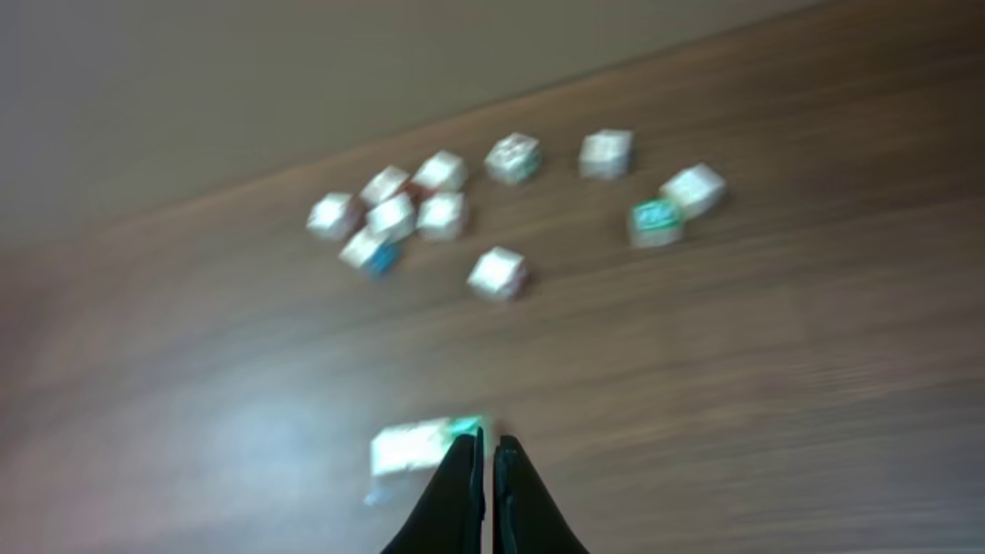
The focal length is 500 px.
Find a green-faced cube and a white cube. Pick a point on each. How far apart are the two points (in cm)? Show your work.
Green-faced cube: pixel (654, 216), depth ≈ 43.3 cm
White cube: pixel (696, 186), depth ≈ 43.7 cm
Offset in the image plane ≈ 4.6 cm
Depth offset = 43.7 - 43.3 = 0.4 cm
Total distance = √(offset in the image plane² + depth offset²) = √(4.6² + 0.4²) = 4.6 cm
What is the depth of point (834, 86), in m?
0.478
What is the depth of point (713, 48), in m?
0.531
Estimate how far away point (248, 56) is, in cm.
47.9
